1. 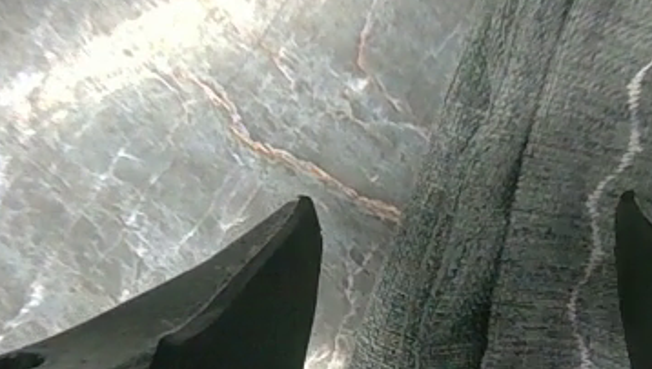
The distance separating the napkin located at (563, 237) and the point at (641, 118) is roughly 0.030 m.
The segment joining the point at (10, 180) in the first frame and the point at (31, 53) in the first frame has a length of 0.028 m.
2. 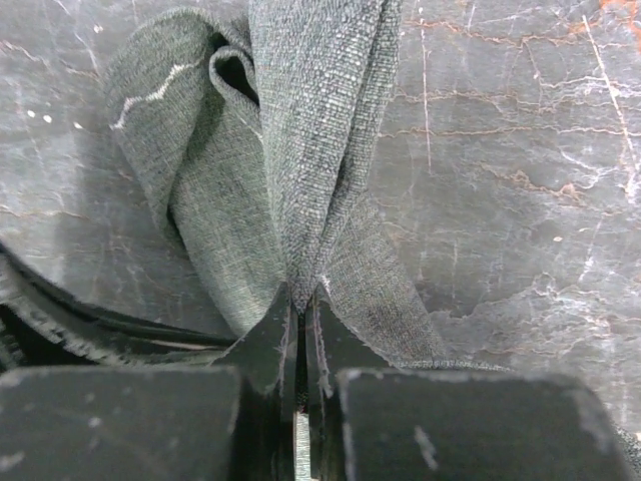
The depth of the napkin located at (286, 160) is 0.133 m.
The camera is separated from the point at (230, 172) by 0.188 m.
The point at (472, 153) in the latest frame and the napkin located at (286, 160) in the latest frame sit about 0.101 m from each other.
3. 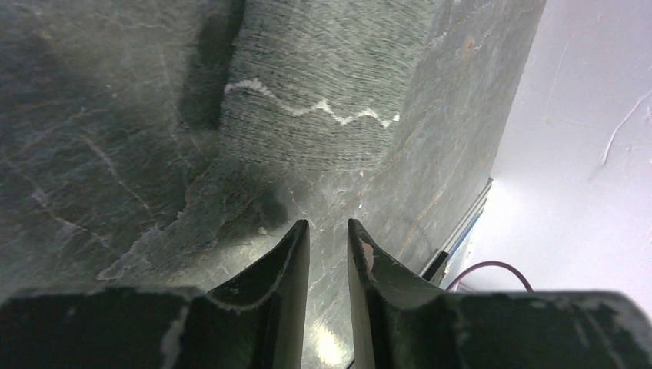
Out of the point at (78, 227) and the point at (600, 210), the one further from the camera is the point at (600, 210).
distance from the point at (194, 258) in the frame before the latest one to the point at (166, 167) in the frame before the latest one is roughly 0.041 m
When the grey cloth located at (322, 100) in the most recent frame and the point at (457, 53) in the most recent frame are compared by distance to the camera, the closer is the grey cloth located at (322, 100) in the most recent frame.
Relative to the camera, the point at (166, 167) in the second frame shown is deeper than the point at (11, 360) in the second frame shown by 0.073 m.
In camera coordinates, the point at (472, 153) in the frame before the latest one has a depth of 0.196 m.
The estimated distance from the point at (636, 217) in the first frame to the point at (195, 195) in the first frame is 0.094 m.
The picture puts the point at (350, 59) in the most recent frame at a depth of 0.100 m.
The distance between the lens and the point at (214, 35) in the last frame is 0.091 m.
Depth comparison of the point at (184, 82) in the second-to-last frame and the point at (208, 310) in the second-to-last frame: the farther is the point at (208, 310) in the second-to-last frame.
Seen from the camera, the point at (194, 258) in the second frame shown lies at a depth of 0.192 m.
